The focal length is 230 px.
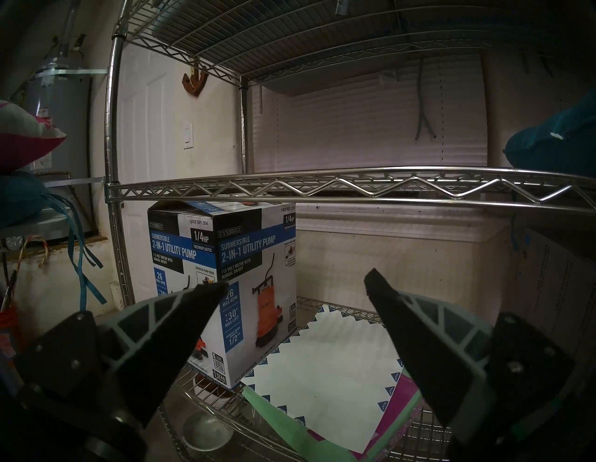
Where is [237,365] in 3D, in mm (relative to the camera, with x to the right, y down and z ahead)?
(-105, 254, 391)

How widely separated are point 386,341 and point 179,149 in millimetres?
1169

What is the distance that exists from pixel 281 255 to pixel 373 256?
35.2 centimetres

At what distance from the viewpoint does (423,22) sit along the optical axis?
405 millimetres

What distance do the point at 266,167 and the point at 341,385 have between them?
2.581 feet

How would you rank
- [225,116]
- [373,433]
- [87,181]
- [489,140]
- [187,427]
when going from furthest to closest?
[87,181]
[225,116]
[187,427]
[489,140]
[373,433]

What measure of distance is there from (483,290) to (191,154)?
1251 millimetres

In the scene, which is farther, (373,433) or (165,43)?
(165,43)

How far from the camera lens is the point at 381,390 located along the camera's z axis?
1.105 ft

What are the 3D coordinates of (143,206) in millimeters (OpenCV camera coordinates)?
(-970, -129, 1364)

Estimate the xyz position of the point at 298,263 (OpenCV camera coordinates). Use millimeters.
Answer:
(14, 136, 843)

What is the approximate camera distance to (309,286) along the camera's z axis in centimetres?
83.8

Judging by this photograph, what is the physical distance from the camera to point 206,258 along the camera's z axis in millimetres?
347

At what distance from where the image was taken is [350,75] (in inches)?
27.03

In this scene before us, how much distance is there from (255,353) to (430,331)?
0.447m

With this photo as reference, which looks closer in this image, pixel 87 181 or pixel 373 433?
pixel 373 433

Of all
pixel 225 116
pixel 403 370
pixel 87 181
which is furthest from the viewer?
pixel 87 181

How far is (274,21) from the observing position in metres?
0.435

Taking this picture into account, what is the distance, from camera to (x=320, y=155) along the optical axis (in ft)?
2.623

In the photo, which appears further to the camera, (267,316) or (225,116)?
(225,116)

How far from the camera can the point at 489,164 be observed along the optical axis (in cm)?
55.4

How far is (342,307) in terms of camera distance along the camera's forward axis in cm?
77.0

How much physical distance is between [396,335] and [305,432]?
0.314 meters
